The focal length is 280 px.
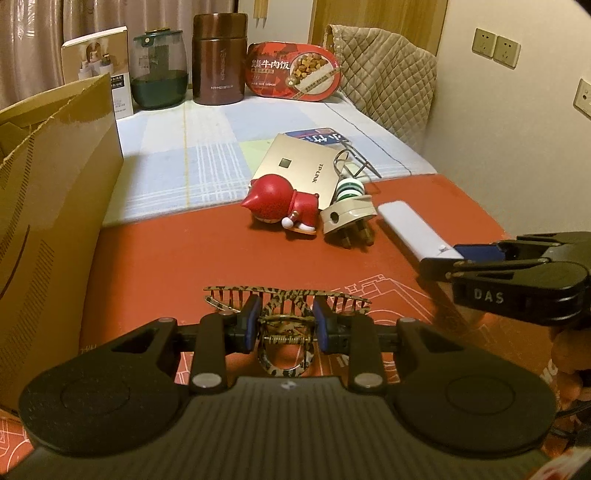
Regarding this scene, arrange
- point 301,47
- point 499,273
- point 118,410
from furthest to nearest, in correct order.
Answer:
point 301,47
point 499,273
point 118,410

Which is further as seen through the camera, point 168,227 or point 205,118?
point 205,118

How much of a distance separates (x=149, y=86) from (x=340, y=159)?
40.9cm

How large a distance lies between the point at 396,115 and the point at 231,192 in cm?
68.9

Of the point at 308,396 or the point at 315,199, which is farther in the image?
the point at 315,199

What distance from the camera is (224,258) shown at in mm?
228

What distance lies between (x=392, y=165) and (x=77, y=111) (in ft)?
1.298

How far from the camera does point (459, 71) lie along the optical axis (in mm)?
670

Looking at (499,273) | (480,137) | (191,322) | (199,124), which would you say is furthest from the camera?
(480,137)

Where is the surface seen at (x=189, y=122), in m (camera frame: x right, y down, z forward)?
(-0.172, -0.193, 0.427)

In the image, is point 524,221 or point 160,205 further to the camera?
point 524,221

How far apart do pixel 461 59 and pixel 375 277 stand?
0.901 meters

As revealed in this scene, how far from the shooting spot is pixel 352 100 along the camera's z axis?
660mm

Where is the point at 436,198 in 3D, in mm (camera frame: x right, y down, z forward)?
(201, -49, 333)

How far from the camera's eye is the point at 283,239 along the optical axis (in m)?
0.252

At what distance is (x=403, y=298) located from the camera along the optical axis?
8.36 inches

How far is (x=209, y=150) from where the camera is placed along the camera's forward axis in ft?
1.174

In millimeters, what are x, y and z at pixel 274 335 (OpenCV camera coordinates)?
(-7, 50, 129)

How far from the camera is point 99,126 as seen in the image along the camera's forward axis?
0.730 feet

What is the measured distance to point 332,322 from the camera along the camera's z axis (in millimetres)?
106

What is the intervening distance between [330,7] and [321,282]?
694 millimetres

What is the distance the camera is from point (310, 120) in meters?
0.470

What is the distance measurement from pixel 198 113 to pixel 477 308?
511mm
